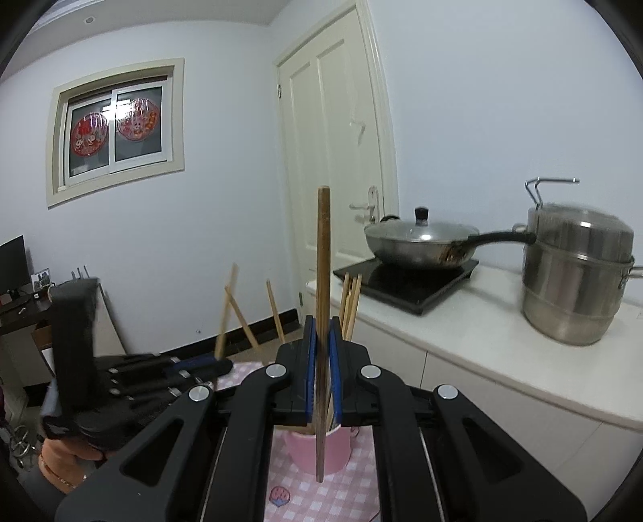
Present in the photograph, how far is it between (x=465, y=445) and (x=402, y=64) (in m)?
1.099

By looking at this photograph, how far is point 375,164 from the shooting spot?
3.265 feet

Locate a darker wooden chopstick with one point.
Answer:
[322, 265]

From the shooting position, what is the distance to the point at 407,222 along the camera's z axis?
691mm

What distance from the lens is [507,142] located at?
0.526 m

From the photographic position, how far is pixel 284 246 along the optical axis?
181.7cm

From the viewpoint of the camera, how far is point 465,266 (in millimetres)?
605

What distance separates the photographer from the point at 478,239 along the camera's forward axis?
40.7 cm

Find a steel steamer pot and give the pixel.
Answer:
(575,281)

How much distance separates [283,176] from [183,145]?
0.732 meters

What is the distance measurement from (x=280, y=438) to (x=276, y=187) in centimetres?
161.8

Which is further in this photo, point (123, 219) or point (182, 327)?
point (182, 327)

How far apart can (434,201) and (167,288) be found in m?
1.581

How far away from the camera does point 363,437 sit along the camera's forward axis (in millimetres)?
287

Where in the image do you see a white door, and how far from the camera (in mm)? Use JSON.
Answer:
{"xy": [334, 161], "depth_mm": 1206}

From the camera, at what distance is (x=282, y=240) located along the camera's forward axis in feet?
5.900

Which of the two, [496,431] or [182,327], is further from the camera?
[182,327]

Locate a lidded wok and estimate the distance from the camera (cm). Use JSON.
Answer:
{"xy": [418, 241], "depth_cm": 50.3}

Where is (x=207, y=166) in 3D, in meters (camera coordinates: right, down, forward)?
(-0.723, -0.614, 1.405)

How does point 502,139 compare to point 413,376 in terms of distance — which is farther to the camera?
point 502,139

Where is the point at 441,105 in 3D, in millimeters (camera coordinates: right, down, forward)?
(423, -545, 665)
